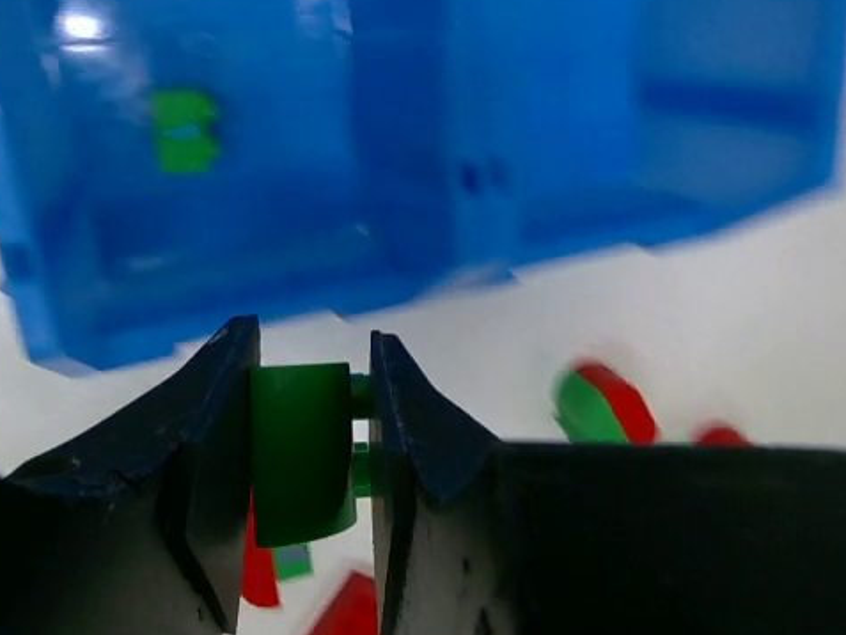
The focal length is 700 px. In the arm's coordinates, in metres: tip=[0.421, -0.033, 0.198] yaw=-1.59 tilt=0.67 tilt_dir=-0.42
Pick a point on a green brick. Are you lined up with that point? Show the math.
Green brick: pixel (300, 454)
Where the gripper would land if it went straight down: (314, 341)
Offset right in the picture: about -0.009 m
Offset up in the picture: about -0.011 m
Picture right, in the arm's axes = (cos(yaw), sin(yaw)) = (cos(-1.59), sin(-1.59)) = (-0.019, -1.000)
Picture up, in the arm's axes = (-sin(yaw), cos(yaw)) = (1.000, -0.019)
Move = offset right * picture right + offset up * picture up = -0.009 * (-0.019, -1.000) + (-0.011) * (1.000, -0.019) = (-0.011, 0.009) m
New position = tip + move = (0.421, -0.033) + (-0.011, 0.009) = (0.410, -0.024) m
Distance to move = sqrt((-0.011)^2 + 0.009^2) = 0.014 m
Lined up (within 0.02 m)? 0.014 < 0.02, so yes
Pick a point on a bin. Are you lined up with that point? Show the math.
Bin: pixel (626, 11)
Where the gripper would land if it went straight down: (314, 341)
Offset right in the picture: about 0.203 m
Offset up in the picture: about 0.085 m
Picture right, in the arm's axes = (cos(yaw), sin(yaw)) = (cos(-1.59), sin(-1.59)) = (-0.019, -1.000)
Picture up, in the arm's axes = (-sin(yaw), cos(yaw)) = (1.000, -0.019)
Move = offset right * picture right + offset up * picture up = 0.203 * (-0.019, -1.000) + 0.085 * (1.000, -0.019) = (0.081, -0.205) m
New position = tip + move = (0.421, -0.033) + (0.081, -0.205) = (0.502, -0.238) m
Distance to move = sqrt(0.081^2 + (-0.205)^2) = 0.220 m
Lined up (within 0.02 m)? 0.220 >= 0.02, so no
